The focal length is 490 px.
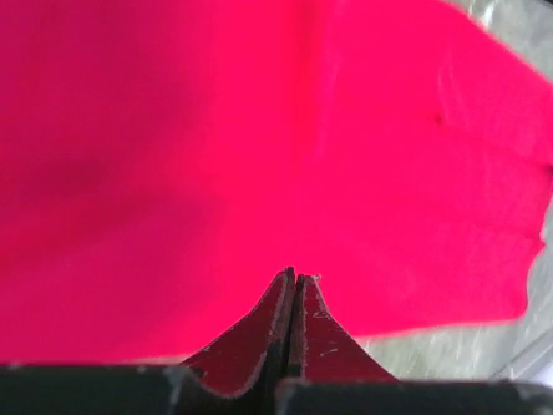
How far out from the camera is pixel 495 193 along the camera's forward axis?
0.47m

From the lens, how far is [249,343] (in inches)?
3.55

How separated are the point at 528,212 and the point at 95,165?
0.49 m

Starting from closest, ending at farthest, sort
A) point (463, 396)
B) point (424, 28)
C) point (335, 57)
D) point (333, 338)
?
point (463, 396), point (333, 338), point (335, 57), point (424, 28)

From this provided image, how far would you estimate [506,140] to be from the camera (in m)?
0.45

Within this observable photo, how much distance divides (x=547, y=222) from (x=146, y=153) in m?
0.55

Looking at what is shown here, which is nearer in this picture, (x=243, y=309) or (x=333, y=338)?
(x=333, y=338)

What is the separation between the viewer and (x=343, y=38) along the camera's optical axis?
28.2 centimetres

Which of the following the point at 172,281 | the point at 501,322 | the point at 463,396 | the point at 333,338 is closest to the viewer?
the point at 463,396

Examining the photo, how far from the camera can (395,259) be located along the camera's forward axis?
1.254 feet

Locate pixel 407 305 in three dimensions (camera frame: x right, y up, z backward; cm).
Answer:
(11.5, -8.6, -41.5)

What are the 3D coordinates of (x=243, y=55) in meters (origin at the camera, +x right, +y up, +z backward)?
(-0.016, 0.075, -0.245)

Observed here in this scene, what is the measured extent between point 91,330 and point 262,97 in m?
0.14

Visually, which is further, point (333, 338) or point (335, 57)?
point (335, 57)

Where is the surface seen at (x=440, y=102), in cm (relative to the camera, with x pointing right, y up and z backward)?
(12.4, 7.9, -36.2)

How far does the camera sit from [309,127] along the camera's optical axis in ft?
0.93

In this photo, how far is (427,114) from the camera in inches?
14.02

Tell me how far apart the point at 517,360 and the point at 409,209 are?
443 mm

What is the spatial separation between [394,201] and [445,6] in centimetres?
14.1

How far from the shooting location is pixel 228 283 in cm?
27.5

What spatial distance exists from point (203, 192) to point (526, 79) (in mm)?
353

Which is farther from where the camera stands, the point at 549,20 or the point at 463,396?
the point at 549,20

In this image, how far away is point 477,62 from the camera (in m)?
0.38
